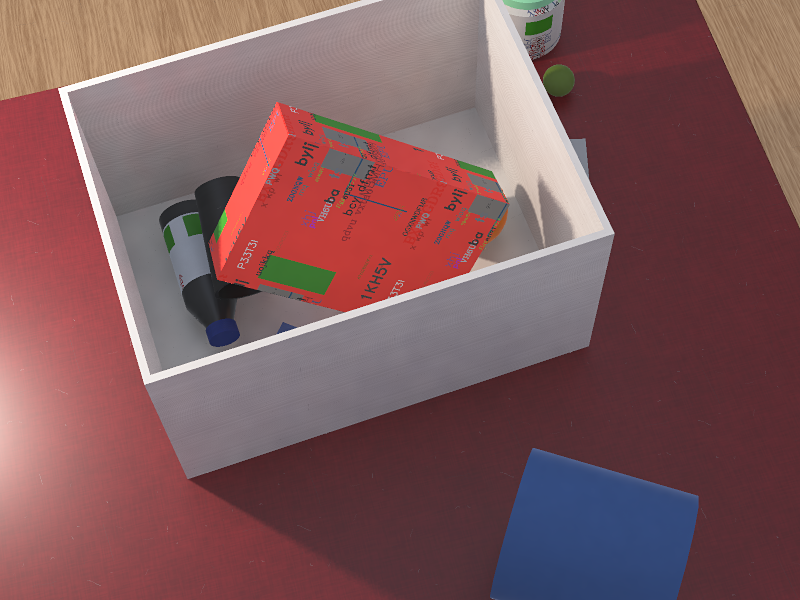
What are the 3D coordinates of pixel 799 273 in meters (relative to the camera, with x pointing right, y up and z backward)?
(0.392, 0.026, -1.400)

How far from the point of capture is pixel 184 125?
134.8cm

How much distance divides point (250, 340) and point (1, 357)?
24.1 cm

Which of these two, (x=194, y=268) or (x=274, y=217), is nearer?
(x=274, y=217)

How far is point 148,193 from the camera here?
4.679ft

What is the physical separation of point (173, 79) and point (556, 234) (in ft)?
1.243

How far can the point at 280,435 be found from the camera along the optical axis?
1303mm

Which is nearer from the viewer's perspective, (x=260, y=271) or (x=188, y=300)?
(x=260, y=271)

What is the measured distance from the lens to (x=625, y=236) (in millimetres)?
1423

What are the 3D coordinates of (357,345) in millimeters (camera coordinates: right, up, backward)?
(-36, -38, -1192)

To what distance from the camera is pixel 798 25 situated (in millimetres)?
2282

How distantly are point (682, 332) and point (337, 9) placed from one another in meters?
0.449

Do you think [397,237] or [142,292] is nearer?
[397,237]

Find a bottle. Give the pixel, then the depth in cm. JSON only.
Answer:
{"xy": [197, 273], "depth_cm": 135.3}

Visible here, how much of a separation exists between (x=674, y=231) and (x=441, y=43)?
29.9cm

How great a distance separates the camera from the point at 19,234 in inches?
56.66

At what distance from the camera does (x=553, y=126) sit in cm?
122.6

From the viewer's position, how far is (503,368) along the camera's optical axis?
52.97 inches
